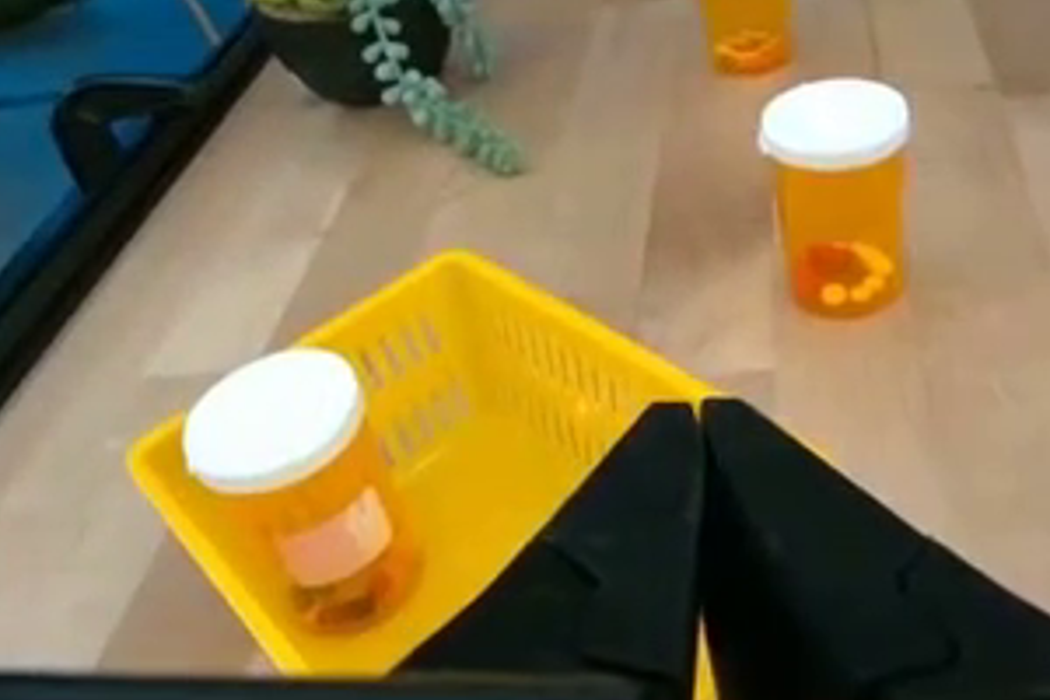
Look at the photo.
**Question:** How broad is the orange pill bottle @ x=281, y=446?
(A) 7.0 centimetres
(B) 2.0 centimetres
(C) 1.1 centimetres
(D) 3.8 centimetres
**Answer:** (D)

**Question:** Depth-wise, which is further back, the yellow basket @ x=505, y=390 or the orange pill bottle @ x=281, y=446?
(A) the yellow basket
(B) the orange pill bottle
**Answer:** (A)

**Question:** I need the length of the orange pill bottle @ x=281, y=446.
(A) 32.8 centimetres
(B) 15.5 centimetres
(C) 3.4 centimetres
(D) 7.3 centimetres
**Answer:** (D)

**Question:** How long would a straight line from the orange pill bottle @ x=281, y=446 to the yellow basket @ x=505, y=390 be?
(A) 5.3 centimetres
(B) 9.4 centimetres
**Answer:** (B)

